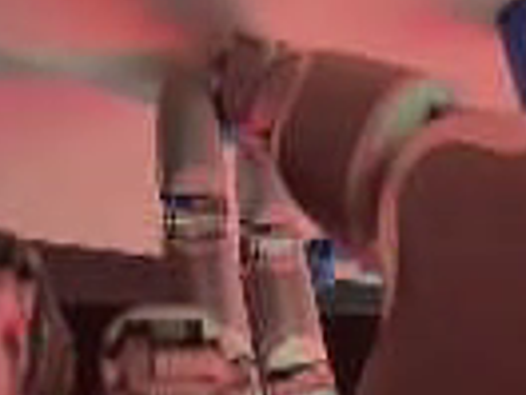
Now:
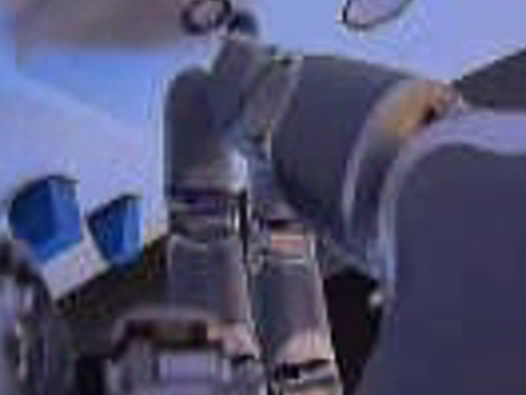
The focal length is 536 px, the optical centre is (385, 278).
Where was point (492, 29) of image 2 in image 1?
out of view
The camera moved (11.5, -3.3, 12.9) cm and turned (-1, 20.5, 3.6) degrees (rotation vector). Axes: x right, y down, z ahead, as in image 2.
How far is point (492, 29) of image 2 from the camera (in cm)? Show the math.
Match in image 1: out of view, so can't triangulate
Estimated depth ≈ 20.9 cm
